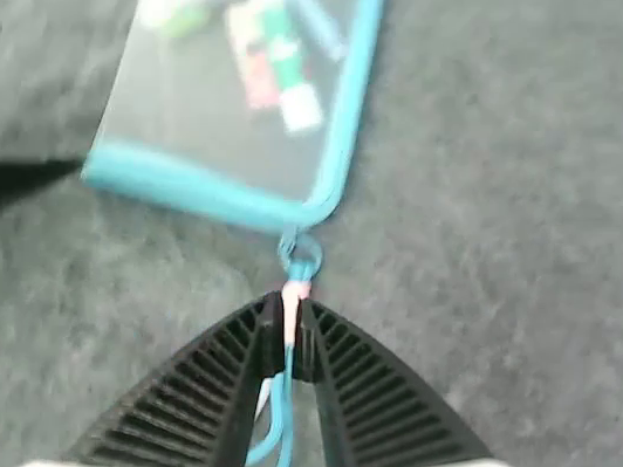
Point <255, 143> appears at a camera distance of 29.0 cm.
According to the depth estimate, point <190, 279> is 27.5 cm from the camera.
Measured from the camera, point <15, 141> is 27.0 cm away.
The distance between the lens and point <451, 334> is 29.5 cm.
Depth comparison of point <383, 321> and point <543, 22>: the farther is point <543, 22>.
